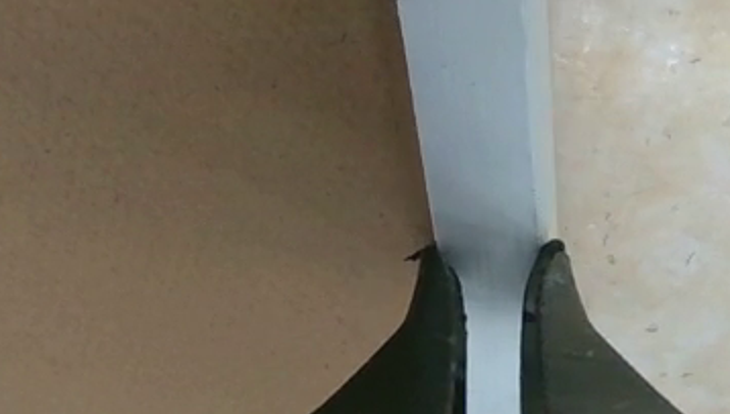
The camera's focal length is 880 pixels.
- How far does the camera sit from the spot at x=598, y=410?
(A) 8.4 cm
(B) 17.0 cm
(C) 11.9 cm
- A
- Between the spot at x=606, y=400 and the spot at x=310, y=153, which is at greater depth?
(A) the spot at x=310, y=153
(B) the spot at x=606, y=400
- A
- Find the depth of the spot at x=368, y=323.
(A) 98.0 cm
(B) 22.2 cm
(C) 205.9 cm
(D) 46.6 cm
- B
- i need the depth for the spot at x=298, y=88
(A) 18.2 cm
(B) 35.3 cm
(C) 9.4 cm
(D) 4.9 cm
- A
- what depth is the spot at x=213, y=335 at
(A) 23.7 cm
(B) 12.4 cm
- A
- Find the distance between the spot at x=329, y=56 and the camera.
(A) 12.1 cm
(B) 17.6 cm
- B
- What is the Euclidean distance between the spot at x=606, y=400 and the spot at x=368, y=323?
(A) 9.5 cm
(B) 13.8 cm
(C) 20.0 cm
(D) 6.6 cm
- B
